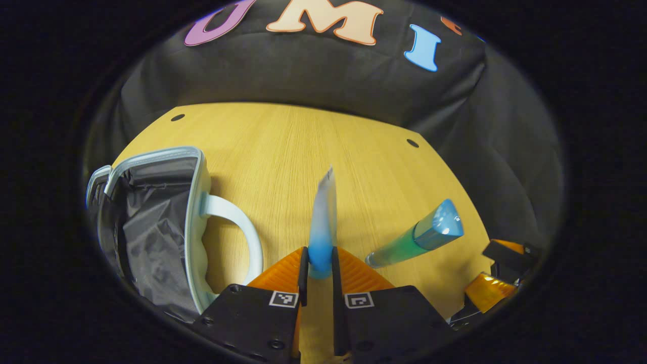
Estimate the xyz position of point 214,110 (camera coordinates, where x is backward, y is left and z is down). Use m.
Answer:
(-0.407, 0.374, -0.287)

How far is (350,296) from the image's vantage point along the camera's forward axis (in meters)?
0.064

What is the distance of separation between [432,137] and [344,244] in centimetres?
72.4

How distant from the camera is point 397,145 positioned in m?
0.475

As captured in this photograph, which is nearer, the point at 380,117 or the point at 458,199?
the point at 458,199

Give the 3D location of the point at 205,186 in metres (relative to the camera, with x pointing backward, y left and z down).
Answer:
(-0.170, 0.151, 0.002)

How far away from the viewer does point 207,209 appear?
144 mm

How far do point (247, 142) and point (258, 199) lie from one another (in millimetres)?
170

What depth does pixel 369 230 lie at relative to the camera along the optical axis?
0.241 m

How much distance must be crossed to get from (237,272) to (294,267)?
108mm

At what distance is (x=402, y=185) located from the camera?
339 millimetres

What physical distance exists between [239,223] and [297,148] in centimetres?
23.7

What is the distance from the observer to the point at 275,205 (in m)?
0.234

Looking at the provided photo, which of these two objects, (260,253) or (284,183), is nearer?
(260,253)

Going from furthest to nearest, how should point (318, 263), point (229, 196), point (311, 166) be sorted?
point (311, 166) → point (229, 196) → point (318, 263)

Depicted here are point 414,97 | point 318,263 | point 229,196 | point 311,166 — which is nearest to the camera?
point 318,263

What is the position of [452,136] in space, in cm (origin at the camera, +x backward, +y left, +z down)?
(-57.4, -63.4, -26.8)

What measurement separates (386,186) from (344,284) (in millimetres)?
278

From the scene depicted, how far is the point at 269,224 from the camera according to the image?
0.688ft

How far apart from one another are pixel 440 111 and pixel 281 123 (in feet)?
2.228

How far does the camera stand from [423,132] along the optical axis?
614 mm

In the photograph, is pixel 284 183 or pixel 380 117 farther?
pixel 380 117

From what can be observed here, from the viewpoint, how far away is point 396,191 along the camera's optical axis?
31.9 centimetres
